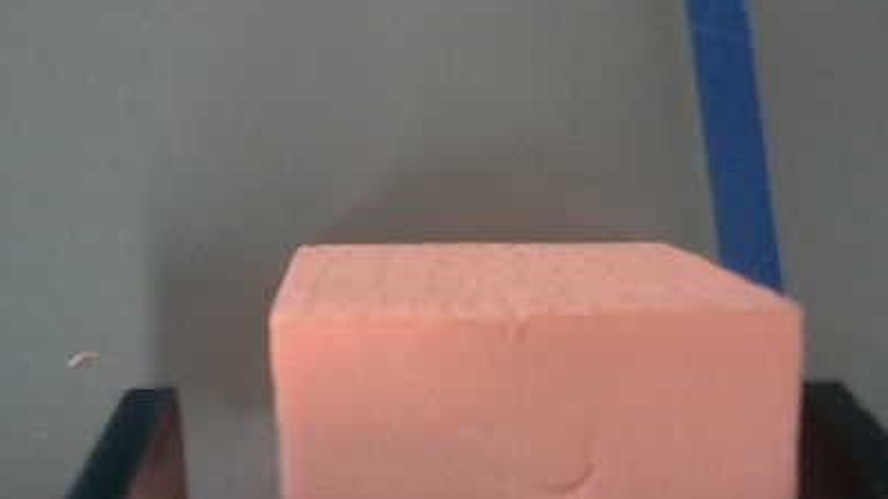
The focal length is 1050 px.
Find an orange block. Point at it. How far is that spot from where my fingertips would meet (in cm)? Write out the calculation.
Where the fingertips would meet: at (480, 422), depth ≈ 15.9 cm
Orange block: at (537, 435), depth ≈ 11.0 cm
Forward = object depth - fingertip depth = 11.0 - 15.9 = -4.9 cm
Right of the fingertips ≈ 0.2 cm
Down from the fingertips ≈ -1.1 cm
Distance = √(forward² + right² + down²) = √((-4.9)² + 0.2² + (-1.1)²) = 5.0 cm
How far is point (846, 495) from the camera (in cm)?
12.5
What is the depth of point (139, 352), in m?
0.170
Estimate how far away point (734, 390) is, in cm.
11.0
